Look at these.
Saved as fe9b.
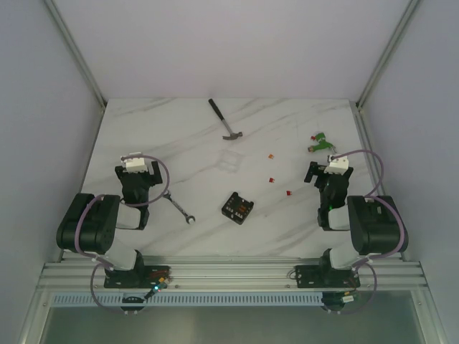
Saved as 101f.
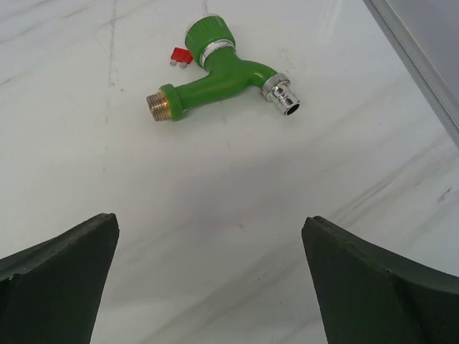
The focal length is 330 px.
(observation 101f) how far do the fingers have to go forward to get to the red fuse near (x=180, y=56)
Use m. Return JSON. {"answer_m": 0.185}
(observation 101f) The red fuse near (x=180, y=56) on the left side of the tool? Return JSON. {"answer": true}
